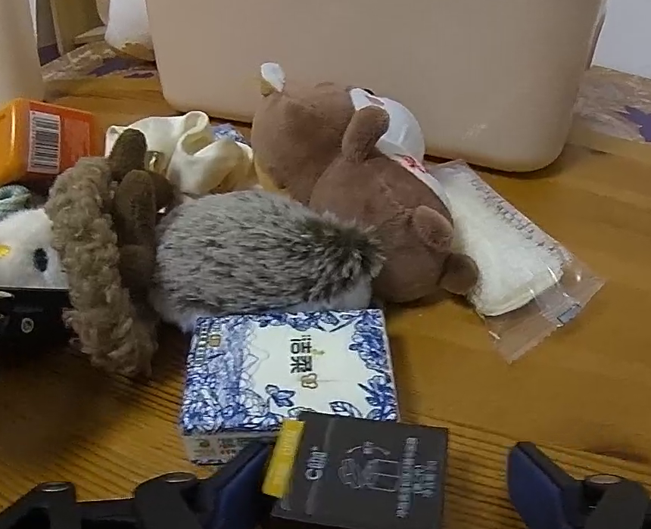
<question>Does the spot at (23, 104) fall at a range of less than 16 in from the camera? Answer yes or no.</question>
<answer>Yes</answer>
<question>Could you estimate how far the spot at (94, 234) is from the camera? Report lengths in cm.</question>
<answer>Approximately 17.2 cm.</answer>
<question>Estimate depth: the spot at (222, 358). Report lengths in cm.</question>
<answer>The spot at (222, 358) sits about 17.3 cm away.</answer>
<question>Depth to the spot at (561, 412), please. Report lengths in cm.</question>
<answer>The spot at (561, 412) sits about 17.5 cm away.</answer>
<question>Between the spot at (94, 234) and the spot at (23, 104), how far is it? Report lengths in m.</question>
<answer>0.109 m or so.</answer>
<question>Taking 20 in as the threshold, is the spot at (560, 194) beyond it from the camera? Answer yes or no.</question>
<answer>No</answer>
